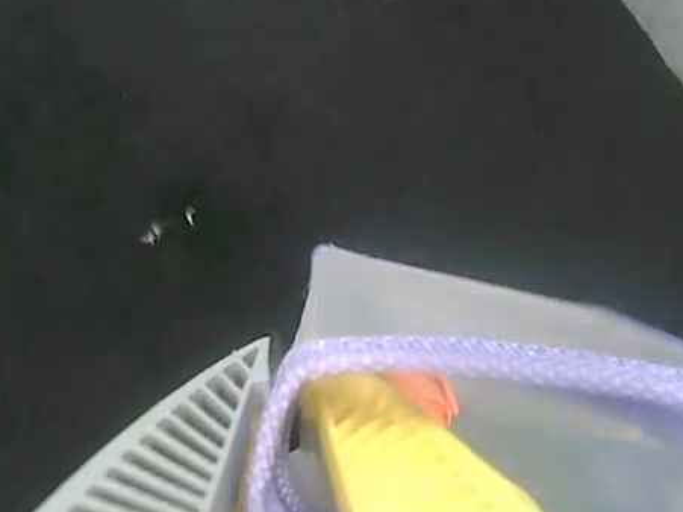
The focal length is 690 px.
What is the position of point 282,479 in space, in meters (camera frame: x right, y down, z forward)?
(-0.010, 0.036, 0.112)

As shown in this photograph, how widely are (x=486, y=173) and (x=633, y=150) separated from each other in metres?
0.076

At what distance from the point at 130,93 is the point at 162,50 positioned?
0.85 inches

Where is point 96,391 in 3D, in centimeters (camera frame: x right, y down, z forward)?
(-9.1, 5.0, 25.8)

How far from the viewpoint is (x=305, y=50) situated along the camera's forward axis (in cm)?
29.0

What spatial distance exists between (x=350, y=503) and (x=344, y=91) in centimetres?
22.6

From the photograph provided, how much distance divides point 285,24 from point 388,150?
0.068 meters

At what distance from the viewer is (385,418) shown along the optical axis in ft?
0.356

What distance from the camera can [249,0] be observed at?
286 millimetres

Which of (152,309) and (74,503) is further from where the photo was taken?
(152,309)

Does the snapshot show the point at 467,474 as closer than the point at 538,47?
Yes

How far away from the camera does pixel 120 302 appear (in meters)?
0.263

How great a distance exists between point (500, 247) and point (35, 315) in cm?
18.9

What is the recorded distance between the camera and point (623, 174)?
317mm

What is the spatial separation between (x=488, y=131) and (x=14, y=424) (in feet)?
0.731

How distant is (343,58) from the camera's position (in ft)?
0.964

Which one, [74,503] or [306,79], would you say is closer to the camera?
[74,503]

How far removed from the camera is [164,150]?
0.272m

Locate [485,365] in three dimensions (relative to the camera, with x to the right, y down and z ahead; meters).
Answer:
(0.024, 0.019, 0.117)

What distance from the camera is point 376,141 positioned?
0.294m

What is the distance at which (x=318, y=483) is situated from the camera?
107mm
